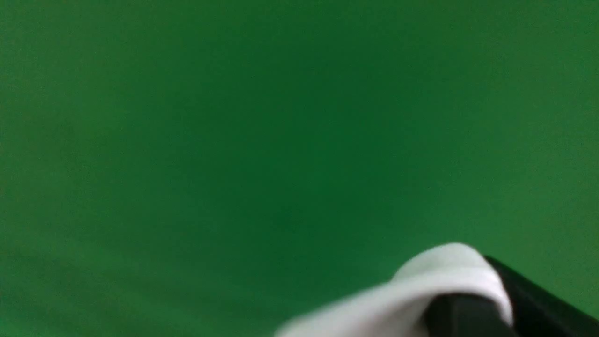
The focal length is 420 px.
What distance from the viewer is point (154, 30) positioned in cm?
18.4

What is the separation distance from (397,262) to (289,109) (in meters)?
0.100

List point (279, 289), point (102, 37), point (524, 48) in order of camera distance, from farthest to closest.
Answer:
point (279, 289) > point (102, 37) > point (524, 48)

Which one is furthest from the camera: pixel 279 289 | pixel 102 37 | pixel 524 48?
pixel 279 289

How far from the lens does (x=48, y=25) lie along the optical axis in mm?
192

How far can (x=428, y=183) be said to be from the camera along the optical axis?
196mm

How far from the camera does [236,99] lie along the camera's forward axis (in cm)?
19.4

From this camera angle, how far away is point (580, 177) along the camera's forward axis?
177 millimetres

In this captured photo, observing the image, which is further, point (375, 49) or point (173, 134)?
point (173, 134)

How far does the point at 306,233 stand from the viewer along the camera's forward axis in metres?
0.229

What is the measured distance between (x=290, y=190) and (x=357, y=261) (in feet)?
0.182

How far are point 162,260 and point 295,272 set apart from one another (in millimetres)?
85

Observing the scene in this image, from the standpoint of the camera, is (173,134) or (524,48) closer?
(524,48)

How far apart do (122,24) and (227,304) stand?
0.174m

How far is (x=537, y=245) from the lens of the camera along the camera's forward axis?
0.654 ft

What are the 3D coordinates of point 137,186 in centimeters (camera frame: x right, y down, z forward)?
(-9.5, 0.6, 23.6)

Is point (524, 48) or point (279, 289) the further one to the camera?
point (279, 289)

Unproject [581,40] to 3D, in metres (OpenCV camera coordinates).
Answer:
(0.096, -0.048, 0.149)

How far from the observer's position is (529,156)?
17.6cm

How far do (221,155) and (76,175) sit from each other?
3.69 inches

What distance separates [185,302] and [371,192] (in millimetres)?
155

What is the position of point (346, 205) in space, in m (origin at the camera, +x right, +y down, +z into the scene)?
(0.020, 0.015, 0.213)

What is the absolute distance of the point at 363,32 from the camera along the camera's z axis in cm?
16.6
